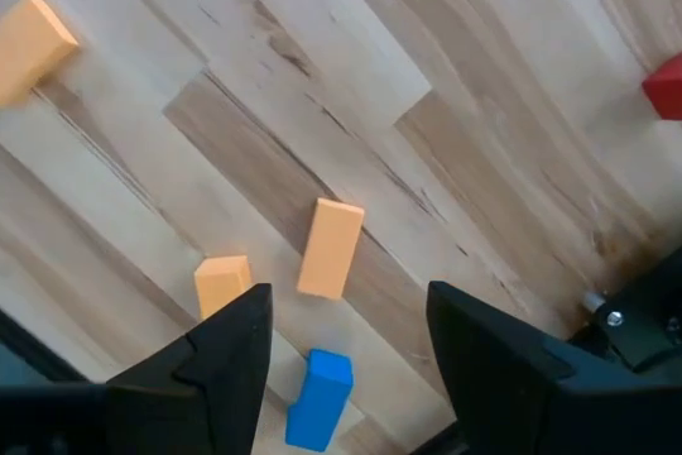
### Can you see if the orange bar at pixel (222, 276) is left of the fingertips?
Yes

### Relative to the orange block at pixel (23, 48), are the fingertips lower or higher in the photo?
Lower

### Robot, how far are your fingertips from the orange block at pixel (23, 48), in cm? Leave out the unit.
24.2

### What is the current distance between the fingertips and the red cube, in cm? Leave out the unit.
24.8

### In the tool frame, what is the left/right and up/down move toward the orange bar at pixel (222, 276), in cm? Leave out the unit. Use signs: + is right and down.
(-6.7, 5.8)

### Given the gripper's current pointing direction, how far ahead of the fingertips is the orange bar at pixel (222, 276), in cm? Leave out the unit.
12.8

